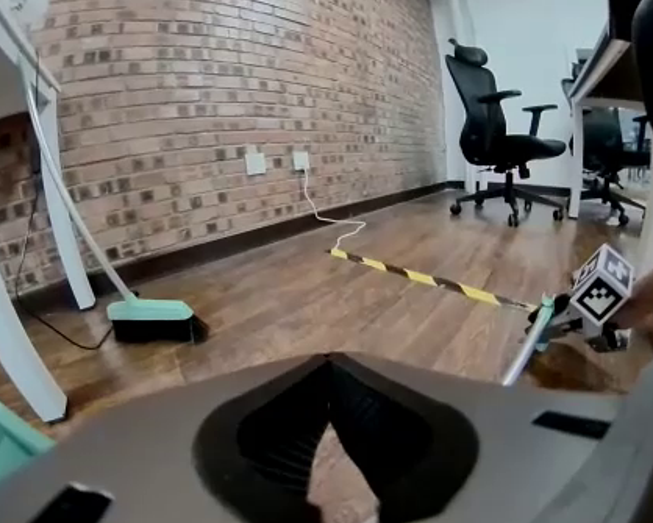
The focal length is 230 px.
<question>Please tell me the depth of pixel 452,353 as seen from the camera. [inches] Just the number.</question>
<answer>15</answer>
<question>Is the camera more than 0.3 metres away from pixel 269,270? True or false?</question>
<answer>true</answer>
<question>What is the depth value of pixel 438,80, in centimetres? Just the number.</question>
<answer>181</answer>
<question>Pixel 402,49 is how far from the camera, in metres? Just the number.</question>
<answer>1.37</answer>
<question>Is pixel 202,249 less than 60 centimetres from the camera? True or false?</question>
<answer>false</answer>
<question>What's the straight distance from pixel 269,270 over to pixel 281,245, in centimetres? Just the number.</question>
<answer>25</answer>
